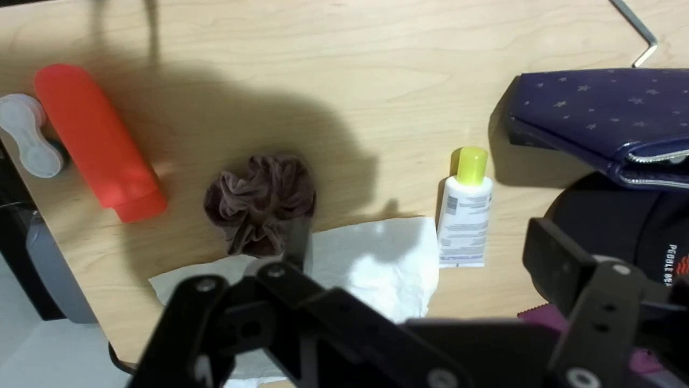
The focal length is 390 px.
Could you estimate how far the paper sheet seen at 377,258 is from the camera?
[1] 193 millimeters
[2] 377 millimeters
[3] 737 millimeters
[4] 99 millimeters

[2]

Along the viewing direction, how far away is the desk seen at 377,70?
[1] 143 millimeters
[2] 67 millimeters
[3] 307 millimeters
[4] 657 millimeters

[3]

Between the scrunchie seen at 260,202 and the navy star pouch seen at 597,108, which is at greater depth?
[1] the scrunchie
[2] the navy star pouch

[1]

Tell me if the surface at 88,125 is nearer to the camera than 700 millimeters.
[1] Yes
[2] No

[1]

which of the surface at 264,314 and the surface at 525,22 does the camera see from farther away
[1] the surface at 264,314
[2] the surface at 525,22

[2]

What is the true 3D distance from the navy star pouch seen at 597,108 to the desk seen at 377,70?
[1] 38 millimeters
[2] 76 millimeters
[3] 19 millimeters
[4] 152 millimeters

[4]

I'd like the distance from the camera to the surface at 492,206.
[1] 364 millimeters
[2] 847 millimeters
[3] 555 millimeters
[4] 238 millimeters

[1]

